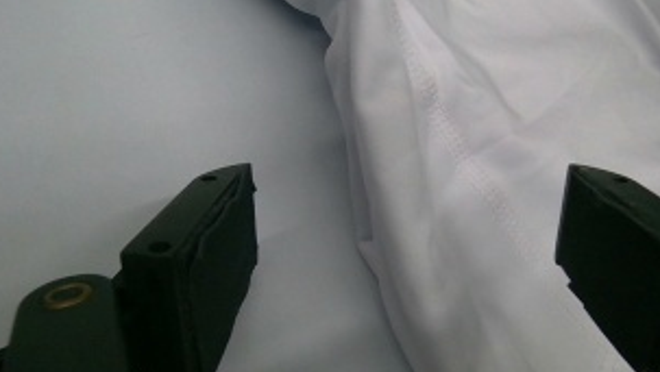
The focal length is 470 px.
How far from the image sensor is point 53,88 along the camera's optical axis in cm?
11.9

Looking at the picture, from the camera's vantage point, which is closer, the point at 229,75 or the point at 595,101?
the point at 229,75

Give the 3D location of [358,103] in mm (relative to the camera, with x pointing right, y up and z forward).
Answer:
(7, 19, 108)

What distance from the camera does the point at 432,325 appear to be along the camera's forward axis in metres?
0.11

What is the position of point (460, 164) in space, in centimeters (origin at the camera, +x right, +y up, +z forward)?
(3.9, 0.7, 13.8)

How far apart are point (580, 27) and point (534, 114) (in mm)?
65

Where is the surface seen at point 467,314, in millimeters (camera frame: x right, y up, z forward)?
(35, -32, 116)

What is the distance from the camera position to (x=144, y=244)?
70 mm

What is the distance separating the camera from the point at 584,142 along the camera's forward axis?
0.517 ft

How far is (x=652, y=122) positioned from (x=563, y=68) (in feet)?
0.14

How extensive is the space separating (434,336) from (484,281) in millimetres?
23

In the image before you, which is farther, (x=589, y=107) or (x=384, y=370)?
(x=589, y=107)

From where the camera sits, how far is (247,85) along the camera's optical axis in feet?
0.44

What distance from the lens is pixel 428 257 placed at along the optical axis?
0.382 ft

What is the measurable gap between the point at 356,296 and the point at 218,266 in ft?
0.14

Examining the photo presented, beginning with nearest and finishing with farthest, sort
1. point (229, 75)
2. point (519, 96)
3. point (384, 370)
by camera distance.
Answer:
point (384, 370), point (229, 75), point (519, 96)

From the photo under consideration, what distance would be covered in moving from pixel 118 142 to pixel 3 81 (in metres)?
0.03

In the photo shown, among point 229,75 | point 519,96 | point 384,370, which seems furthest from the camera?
point 519,96

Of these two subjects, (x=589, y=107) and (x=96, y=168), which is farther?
(x=589, y=107)

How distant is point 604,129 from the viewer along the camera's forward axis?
0.16 metres

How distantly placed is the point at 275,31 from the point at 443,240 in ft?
0.26

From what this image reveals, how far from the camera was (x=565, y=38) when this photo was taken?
0.604ft

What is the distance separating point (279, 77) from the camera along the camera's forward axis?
5.42 inches
